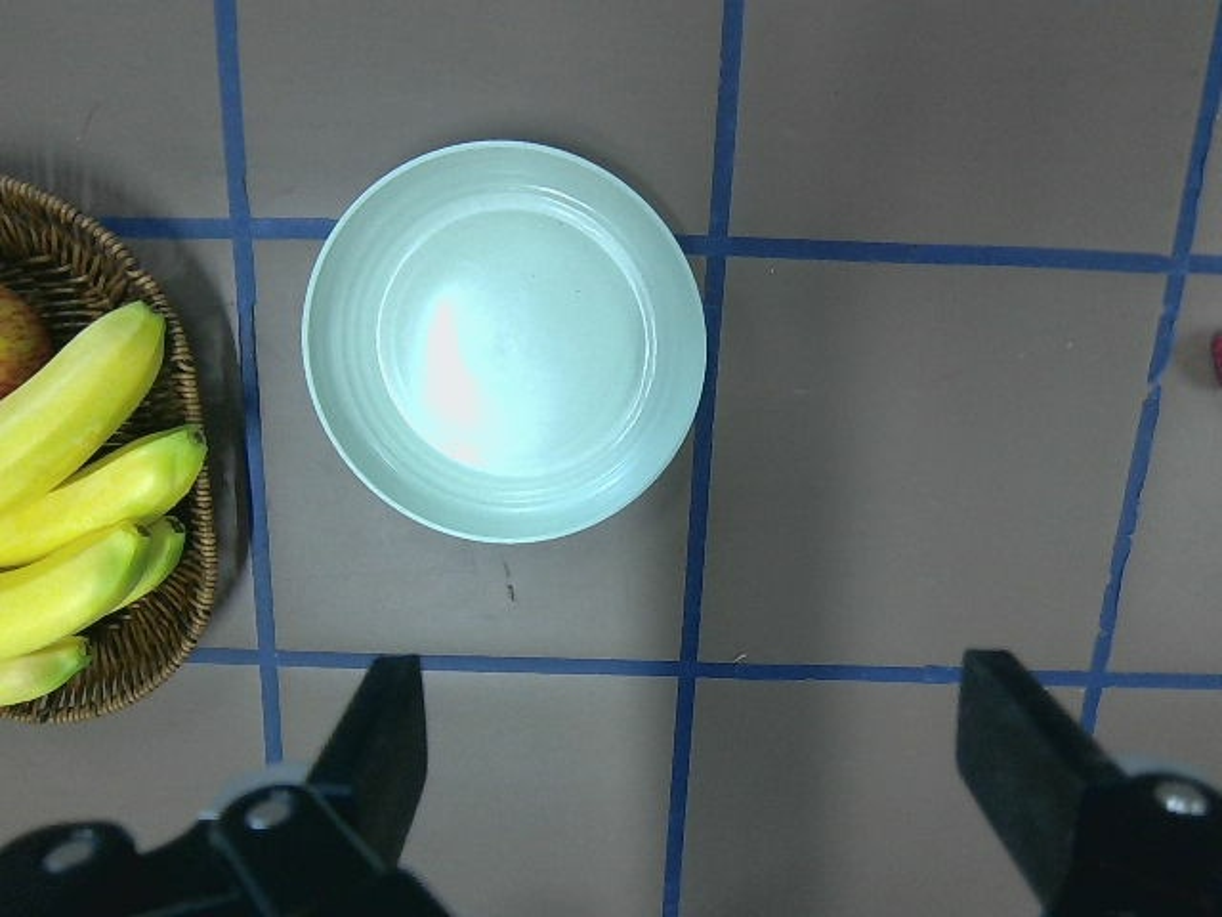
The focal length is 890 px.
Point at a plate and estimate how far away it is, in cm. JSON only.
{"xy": [503, 325], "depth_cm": 45.3}
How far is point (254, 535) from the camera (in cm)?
48.6
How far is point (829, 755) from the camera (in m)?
0.53
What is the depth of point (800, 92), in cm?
43.3
